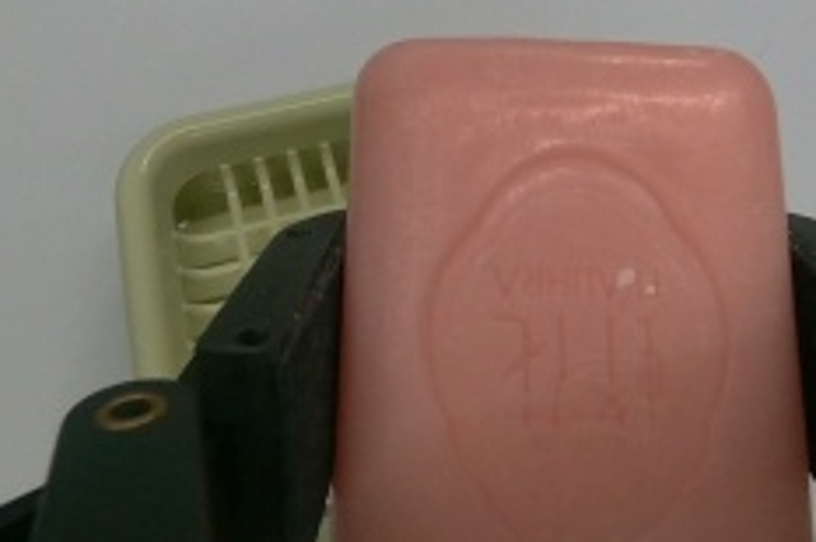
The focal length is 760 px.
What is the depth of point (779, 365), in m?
0.075
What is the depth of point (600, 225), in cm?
7.5
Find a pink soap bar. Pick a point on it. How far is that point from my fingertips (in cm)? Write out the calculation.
Where the fingertips would meet: at (541, 274), depth: about 11.4 cm
Pink soap bar: at (572, 480), depth: about 7.0 cm
Ahead = object depth - fingertip depth = 7.0 - 11.4 = -4.4 cm
Right of the fingertips: about -0.1 cm
Down from the fingertips: about 1.6 cm
Straight-line distance = sqrt(ahead^2 + right^2 + down^2) = sqrt((-4.4)^2 + (-0.1)^2 + 1.6^2) = 4.7 cm
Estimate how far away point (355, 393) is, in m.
0.074
